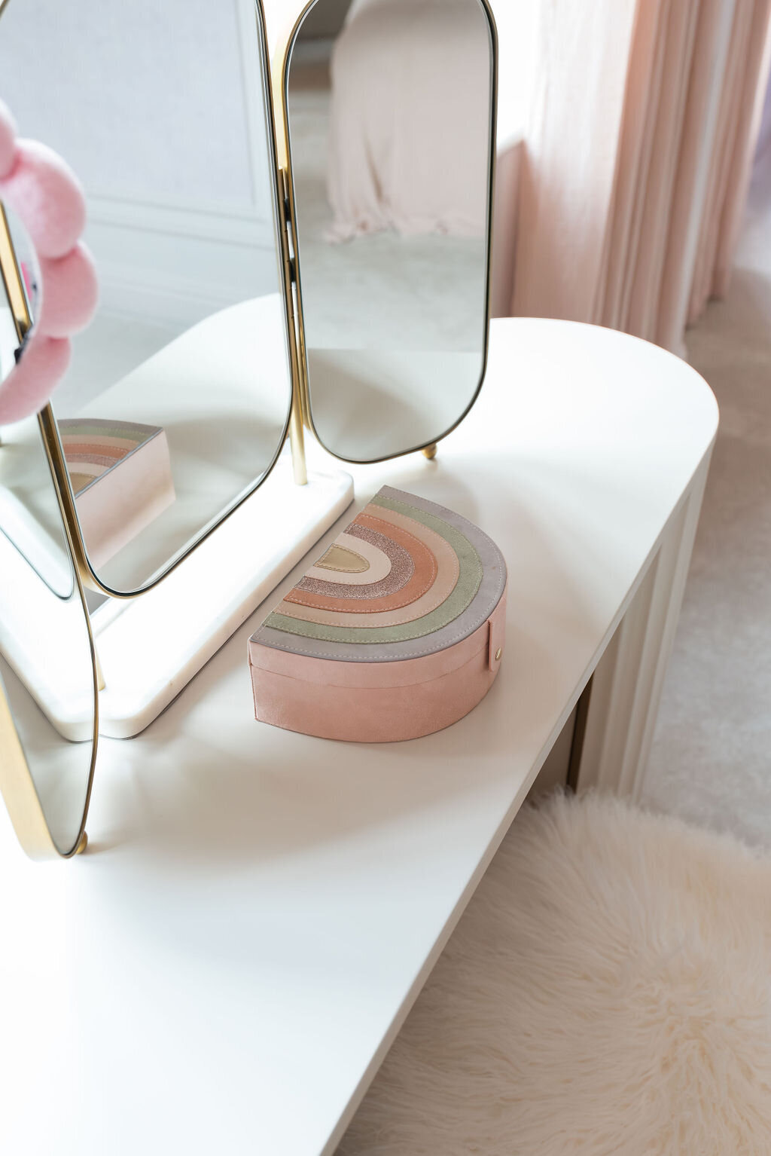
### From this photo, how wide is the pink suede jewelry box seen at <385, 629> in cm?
approximately 19 centimeters

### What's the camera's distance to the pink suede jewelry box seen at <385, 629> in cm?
approximately 93 centimeters

